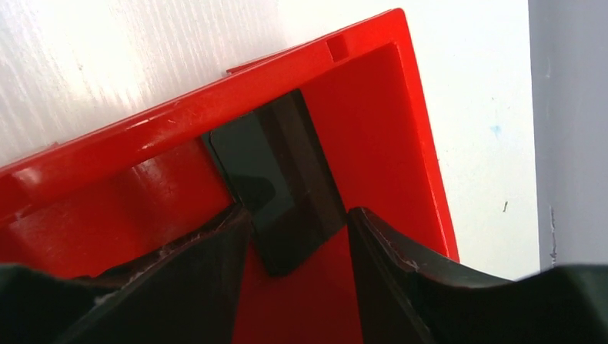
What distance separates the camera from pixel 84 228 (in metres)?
0.133

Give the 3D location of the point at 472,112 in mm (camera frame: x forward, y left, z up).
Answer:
(286, -147, 52)

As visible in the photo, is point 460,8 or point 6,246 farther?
point 460,8

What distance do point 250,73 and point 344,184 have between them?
0.103 meters

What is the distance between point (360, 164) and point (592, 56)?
335 mm

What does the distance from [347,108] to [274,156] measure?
0.043 meters

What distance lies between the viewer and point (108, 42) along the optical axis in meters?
0.133

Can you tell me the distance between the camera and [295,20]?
17.9 cm

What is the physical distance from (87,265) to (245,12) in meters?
0.135

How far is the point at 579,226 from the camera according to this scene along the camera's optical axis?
0.399 m

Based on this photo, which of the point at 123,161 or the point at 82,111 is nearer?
the point at 123,161

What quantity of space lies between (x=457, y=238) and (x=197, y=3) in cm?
27.5

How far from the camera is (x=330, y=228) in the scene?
7.48 inches

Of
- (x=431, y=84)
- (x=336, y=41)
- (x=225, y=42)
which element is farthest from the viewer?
(x=431, y=84)

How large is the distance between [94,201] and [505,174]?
35.1 cm

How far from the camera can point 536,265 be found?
1.337 ft

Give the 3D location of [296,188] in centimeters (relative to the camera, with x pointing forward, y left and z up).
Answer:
(17.4, 0.4, -0.8)

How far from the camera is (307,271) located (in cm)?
18.6

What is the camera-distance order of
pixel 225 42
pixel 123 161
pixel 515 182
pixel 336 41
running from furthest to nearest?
pixel 515 182
pixel 225 42
pixel 336 41
pixel 123 161

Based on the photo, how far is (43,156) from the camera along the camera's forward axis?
0.066 metres

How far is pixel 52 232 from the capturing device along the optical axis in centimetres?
12.7

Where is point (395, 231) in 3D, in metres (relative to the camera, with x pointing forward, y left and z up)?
(0.105, -0.029, -0.019)

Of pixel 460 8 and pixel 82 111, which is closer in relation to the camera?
pixel 82 111
